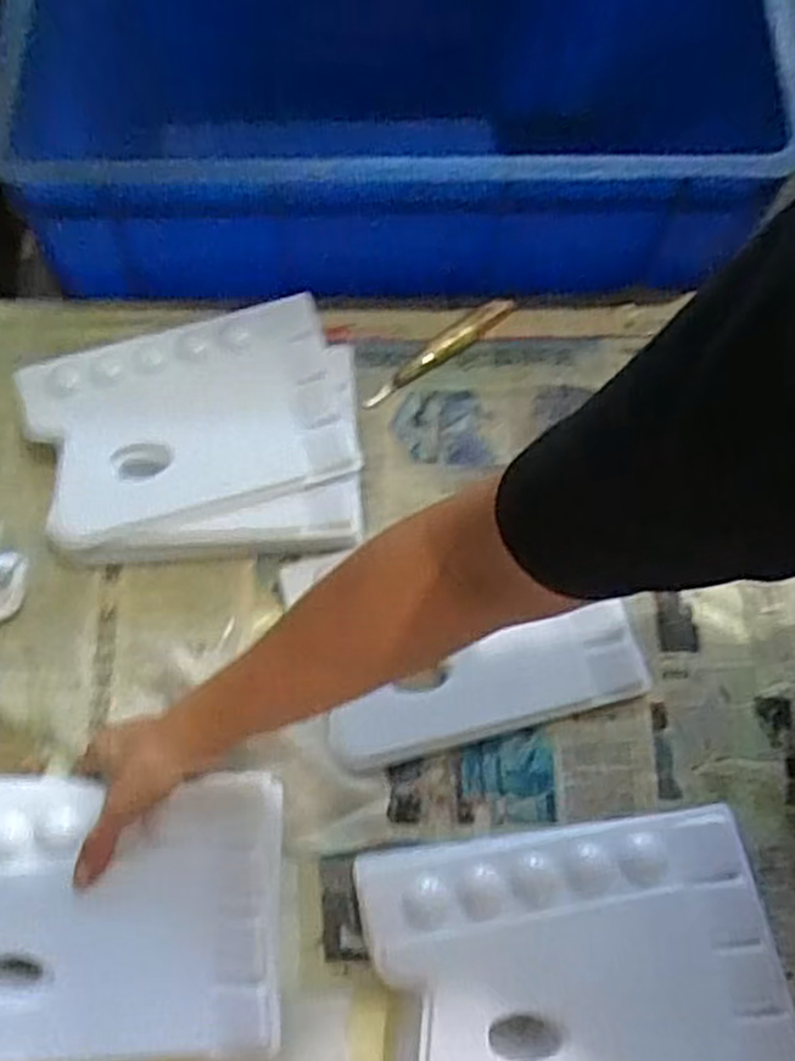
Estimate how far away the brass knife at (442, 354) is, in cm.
70.4
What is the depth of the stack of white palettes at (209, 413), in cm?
67.0
